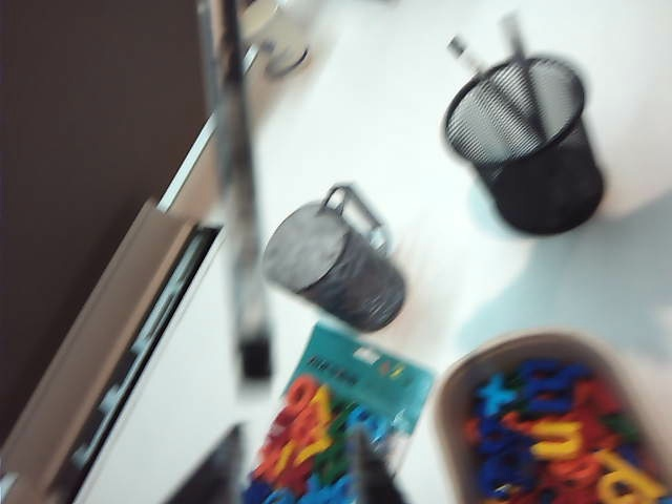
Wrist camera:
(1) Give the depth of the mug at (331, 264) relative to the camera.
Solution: 33.0 centimeters
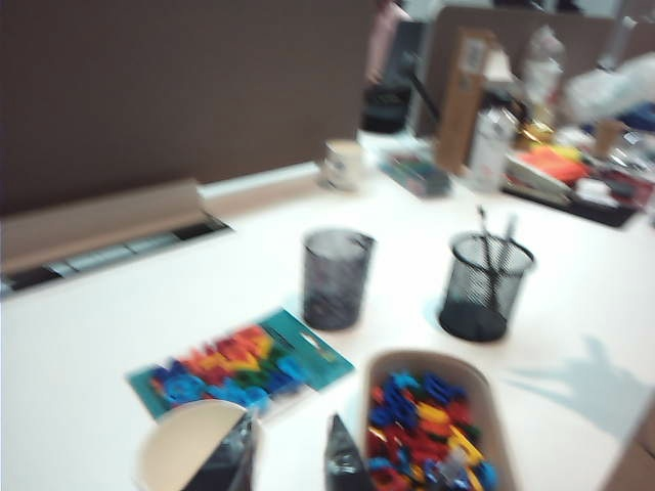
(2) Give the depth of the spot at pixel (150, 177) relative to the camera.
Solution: 72.9 centimeters
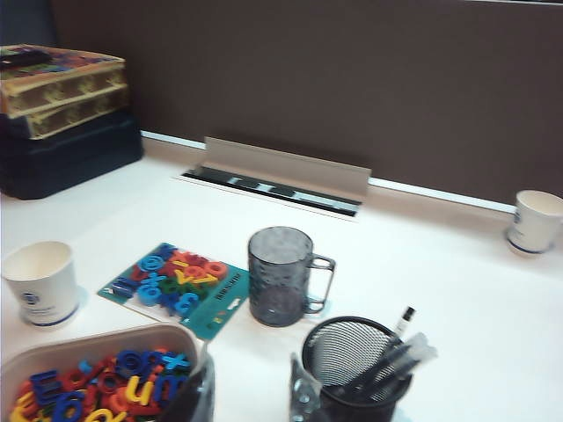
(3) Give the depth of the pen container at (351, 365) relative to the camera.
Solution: 38.2 centimeters
